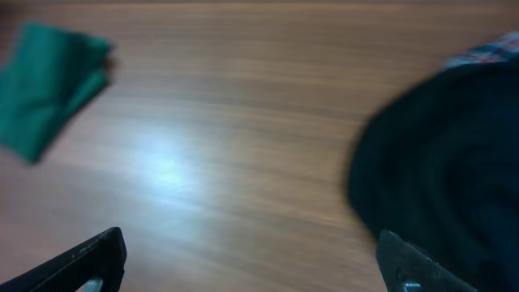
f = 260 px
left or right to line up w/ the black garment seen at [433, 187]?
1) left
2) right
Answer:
2)
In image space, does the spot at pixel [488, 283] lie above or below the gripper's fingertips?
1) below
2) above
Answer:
1)
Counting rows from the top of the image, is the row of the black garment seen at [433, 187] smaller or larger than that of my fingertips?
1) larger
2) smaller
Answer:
2)
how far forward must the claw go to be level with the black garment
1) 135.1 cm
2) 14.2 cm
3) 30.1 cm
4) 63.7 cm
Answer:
2)
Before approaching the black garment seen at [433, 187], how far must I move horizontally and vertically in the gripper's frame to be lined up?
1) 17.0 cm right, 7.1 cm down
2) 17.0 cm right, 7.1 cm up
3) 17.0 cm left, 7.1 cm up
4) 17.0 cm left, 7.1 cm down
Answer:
1)
